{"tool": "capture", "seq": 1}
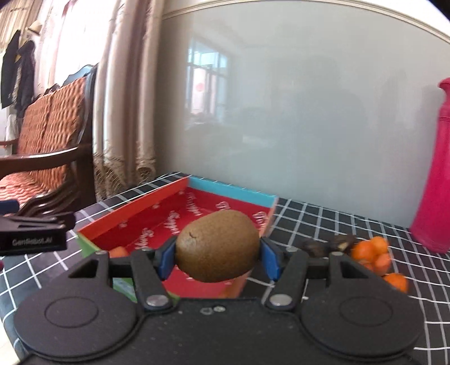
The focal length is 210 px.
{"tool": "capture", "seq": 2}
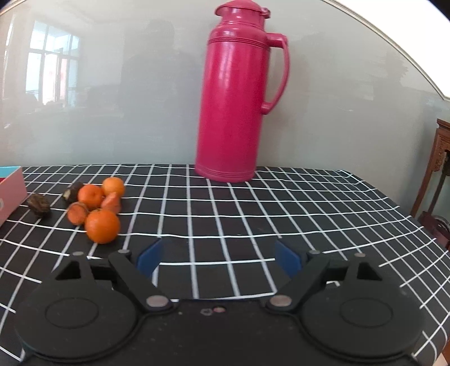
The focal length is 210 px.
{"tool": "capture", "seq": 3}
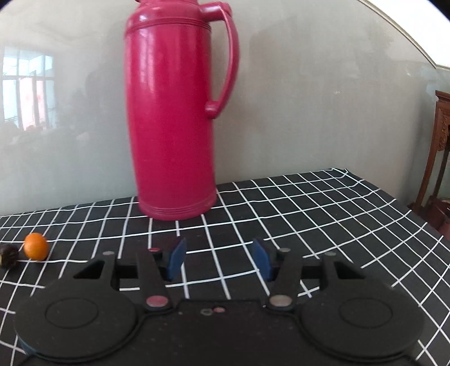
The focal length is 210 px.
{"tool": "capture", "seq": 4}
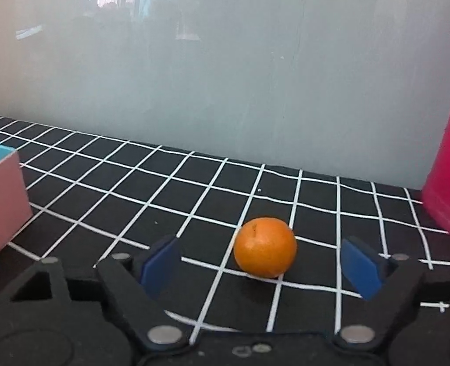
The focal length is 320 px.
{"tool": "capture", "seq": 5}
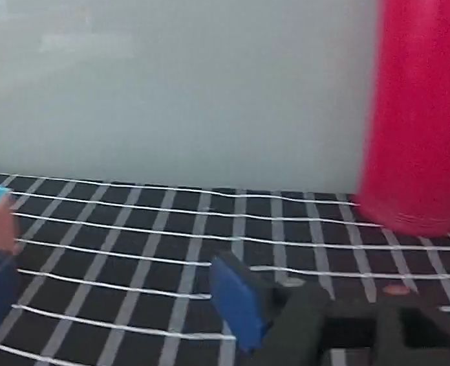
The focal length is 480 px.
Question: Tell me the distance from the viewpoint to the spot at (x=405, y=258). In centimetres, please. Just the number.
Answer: 43.5

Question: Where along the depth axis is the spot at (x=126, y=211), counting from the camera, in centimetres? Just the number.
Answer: 49.0

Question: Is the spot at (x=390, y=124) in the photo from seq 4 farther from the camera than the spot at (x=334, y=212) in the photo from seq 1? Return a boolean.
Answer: false

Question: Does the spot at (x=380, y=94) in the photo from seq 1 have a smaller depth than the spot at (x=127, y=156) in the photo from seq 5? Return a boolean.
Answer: true

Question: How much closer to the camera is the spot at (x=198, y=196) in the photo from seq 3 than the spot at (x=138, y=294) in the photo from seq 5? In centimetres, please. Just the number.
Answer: 6.3

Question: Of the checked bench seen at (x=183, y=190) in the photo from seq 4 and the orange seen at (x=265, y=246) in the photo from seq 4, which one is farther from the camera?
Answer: checked bench

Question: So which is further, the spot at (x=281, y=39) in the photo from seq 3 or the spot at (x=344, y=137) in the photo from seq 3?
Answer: spot at (x=344, y=137) in the photo from seq 3

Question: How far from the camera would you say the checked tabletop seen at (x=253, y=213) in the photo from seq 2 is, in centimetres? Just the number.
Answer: 31.5

